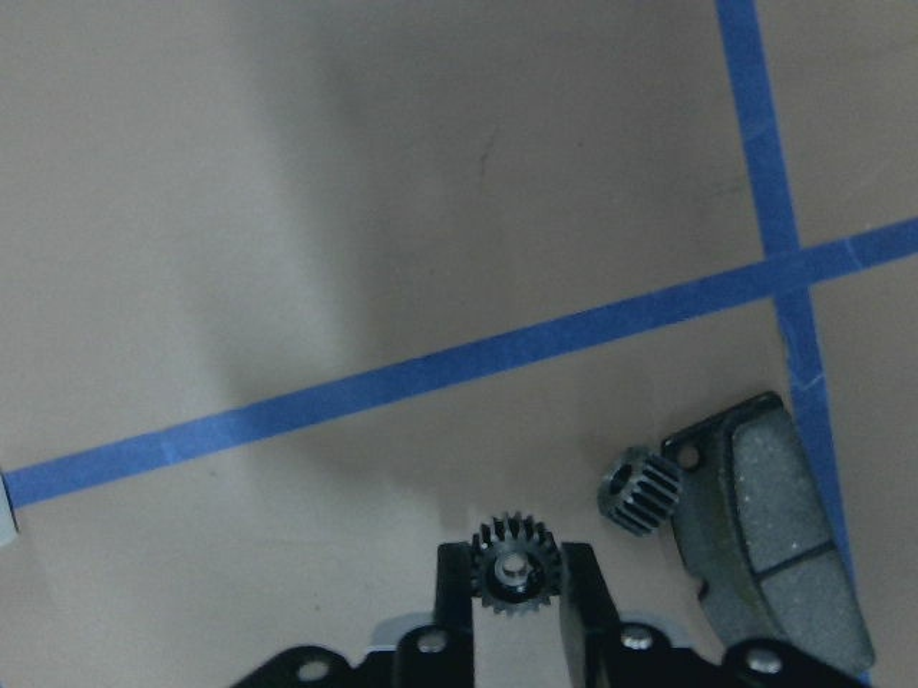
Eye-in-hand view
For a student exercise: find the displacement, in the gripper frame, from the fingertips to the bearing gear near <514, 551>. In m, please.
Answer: Left: 0.001 metres; up: 0.013 metres; back: 0.009 metres.
